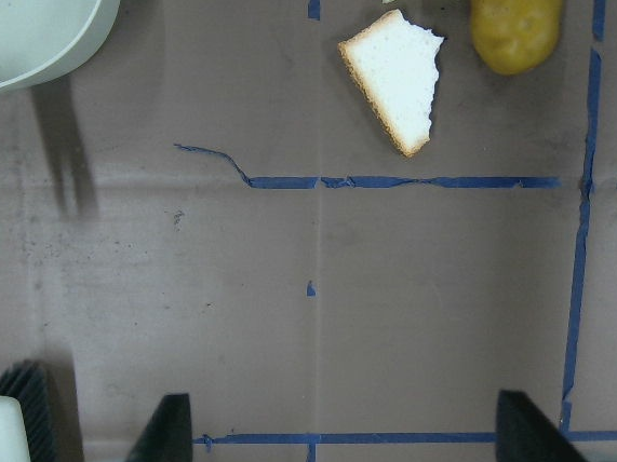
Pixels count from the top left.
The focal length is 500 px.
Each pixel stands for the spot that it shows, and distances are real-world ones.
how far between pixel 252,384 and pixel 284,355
4.1 centimeters

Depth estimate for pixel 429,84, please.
40.7 centimeters

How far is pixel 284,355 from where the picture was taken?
46.0 centimeters

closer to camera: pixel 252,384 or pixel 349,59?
Pixel 349,59

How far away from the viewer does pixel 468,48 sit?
41.8 centimeters

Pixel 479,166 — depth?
43.5 centimeters

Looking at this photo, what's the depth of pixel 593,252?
45.0 centimeters

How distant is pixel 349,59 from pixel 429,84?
6.8 centimeters

